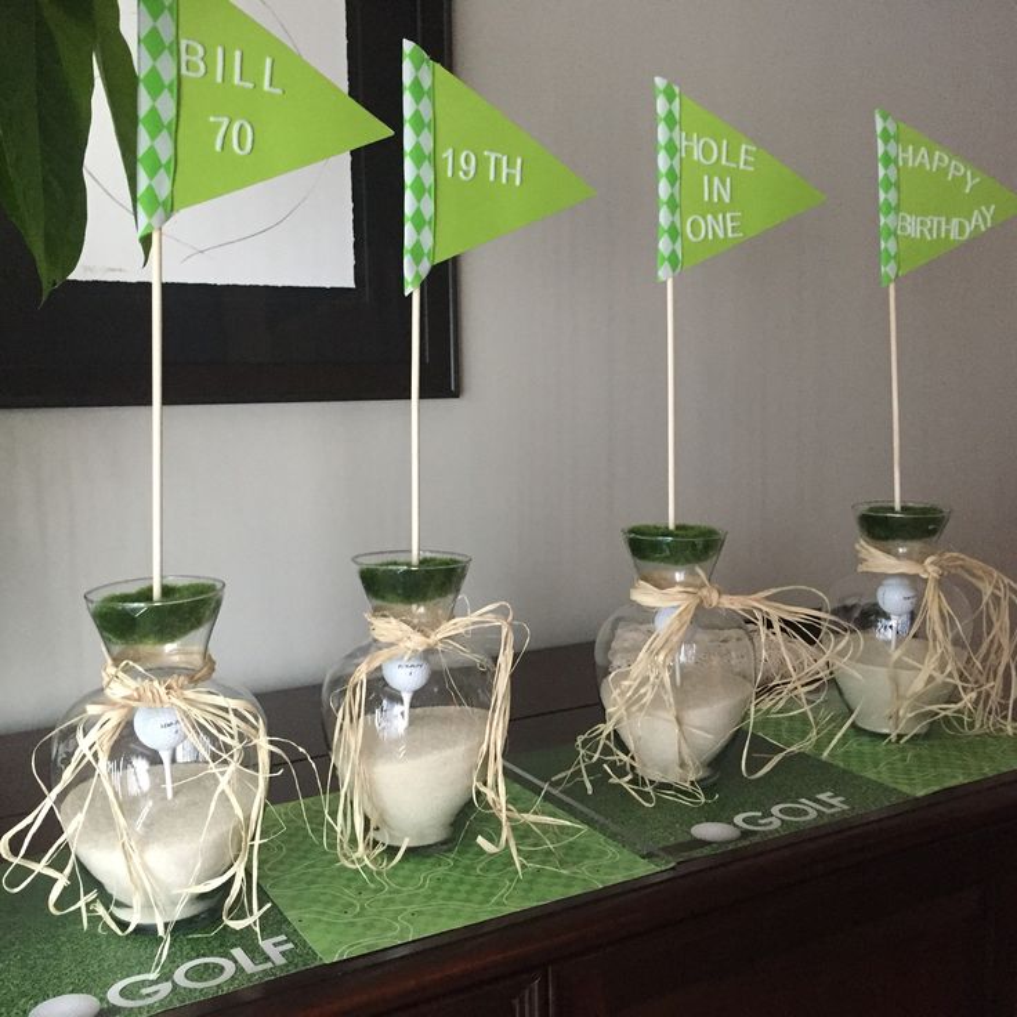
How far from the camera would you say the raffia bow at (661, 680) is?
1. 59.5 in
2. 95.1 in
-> 1. 59.5 in
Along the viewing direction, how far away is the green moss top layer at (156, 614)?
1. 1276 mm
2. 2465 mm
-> 1. 1276 mm
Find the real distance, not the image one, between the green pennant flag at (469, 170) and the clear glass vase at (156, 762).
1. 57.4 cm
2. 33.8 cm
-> 1. 57.4 cm
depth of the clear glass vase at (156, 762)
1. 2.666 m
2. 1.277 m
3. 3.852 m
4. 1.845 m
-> 2. 1.277 m
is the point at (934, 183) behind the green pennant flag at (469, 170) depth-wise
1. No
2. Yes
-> 2. Yes
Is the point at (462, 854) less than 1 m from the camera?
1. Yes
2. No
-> 2. No
